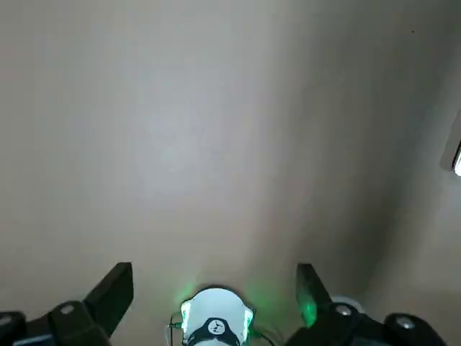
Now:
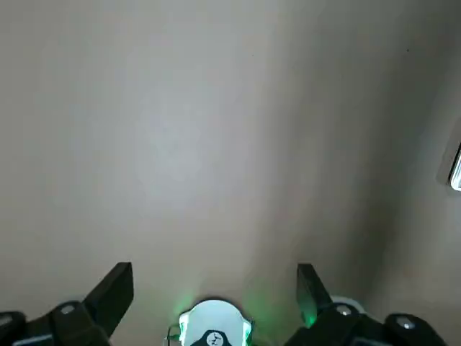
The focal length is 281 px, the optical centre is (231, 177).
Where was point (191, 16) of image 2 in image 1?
[188, 0]
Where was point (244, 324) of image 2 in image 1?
[246, 311]
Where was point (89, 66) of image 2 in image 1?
[84, 53]
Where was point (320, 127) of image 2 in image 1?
[321, 114]
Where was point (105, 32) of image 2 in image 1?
[100, 17]
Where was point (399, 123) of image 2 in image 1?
[402, 109]
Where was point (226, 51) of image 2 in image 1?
[225, 36]
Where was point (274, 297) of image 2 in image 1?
[275, 285]
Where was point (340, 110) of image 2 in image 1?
[342, 96]
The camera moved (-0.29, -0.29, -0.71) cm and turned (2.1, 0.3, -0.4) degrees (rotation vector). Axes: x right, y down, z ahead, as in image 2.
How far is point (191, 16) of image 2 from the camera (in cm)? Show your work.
Match in image 1: (188, 0)
Lens distortion: small
Without the rotation = (188, 0) rotated by (-2.1, -0.3, 0.4) degrees = (189, 14)
Shift in x = 189 − 191 = -2 px, too small to triangulate
Estimated depth ≈ 52.8 cm
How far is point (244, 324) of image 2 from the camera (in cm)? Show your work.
Match in image 1: (246, 311)
Lens distortion: small
Without the rotation = (246, 311) rotated by (-2.1, -0.3, 0.4) degrees = (244, 324)
Shift in x = 244 − 244 = 0 px, too small to triangulate
Estimated depth ≈ 71.8 cm
